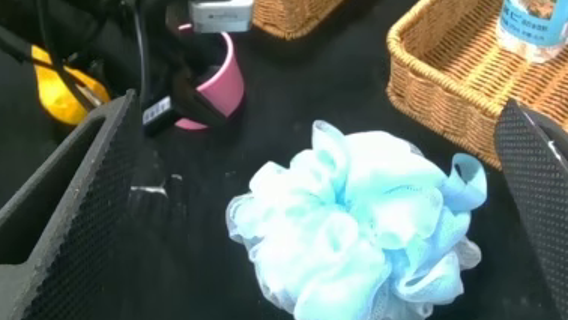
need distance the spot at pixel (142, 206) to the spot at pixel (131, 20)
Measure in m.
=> Approx. 0.170 meters.
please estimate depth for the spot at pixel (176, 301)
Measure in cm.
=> Approx. 37.2 centimeters.
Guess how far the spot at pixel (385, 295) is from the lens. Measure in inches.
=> Approx. 11.0 inches.
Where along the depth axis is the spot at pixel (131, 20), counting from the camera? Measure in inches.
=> Approx. 12.4 inches.
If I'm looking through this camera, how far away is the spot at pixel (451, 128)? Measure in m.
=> Approx. 0.392 meters.
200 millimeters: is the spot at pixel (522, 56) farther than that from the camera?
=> Yes.
